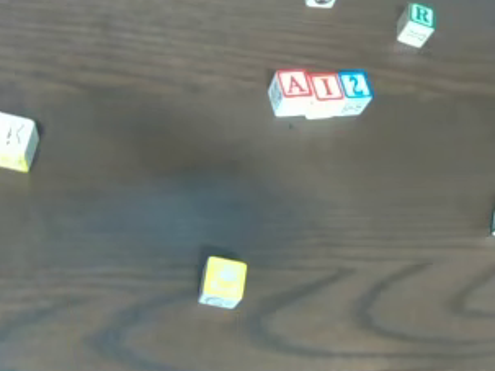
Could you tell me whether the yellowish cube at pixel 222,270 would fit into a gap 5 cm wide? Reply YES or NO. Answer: YES.
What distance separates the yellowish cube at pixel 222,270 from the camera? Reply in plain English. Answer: 40.1 cm or so.
